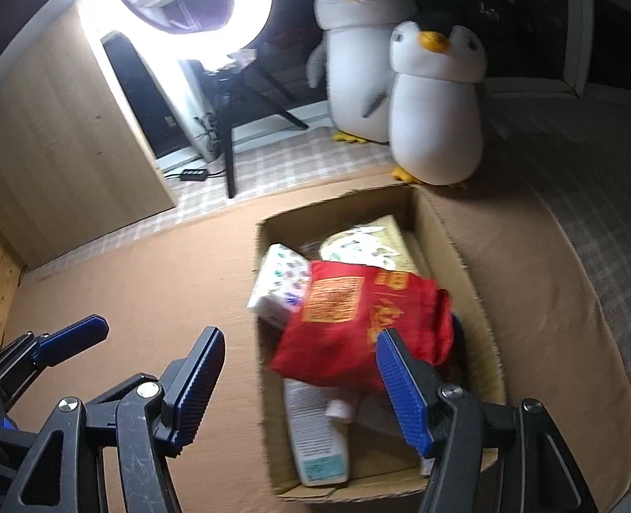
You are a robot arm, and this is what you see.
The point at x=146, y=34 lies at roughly 10.4 inches from the camera.
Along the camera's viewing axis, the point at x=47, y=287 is 17.9 inches out.
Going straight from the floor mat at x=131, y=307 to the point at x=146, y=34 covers 15.5 inches.
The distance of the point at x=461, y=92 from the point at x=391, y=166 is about 6.6 inches.
